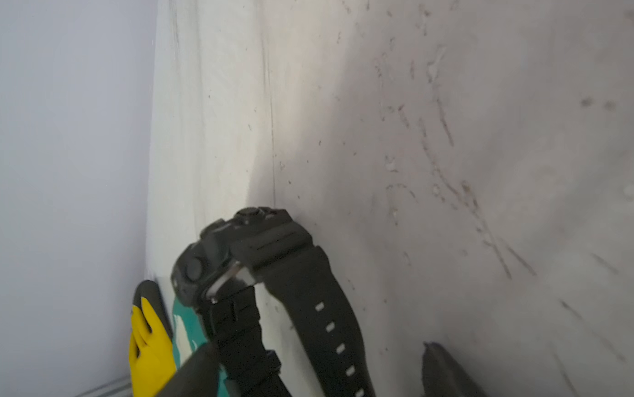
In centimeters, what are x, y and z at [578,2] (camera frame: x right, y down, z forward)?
(5.5, -3.8, 6.2)

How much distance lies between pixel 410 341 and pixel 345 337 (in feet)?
0.072

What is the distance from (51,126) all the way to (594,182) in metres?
0.440

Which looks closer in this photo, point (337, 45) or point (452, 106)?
point (452, 106)

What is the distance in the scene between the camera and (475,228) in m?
0.083

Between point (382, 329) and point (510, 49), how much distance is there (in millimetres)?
91

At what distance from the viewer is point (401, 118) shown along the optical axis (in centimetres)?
9.8

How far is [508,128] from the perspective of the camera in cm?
7.5

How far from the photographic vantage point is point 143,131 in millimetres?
385

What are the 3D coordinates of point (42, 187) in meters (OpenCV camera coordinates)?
(-0.315, -0.012, 0.360)

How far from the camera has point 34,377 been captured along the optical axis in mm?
500

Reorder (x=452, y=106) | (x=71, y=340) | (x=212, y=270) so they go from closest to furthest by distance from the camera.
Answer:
(x=452, y=106)
(x=212, y=270)
(x=71, y=340)

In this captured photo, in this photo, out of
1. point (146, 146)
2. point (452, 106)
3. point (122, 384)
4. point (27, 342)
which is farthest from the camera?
point (122, 384)

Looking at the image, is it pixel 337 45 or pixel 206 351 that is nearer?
pixel 206 351

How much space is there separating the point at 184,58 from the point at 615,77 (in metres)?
0.274

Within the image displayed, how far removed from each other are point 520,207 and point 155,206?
0.383 m

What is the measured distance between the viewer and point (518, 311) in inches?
3.03

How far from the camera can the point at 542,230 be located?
7.1 centimetres

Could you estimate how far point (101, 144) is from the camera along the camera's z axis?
36.8 cm

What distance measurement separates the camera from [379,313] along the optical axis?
0.113 m

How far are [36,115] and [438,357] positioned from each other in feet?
1.368

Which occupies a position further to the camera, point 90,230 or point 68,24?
point 90,230

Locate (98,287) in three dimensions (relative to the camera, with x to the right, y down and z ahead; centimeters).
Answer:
(-32.7, 12.5, 47.5)
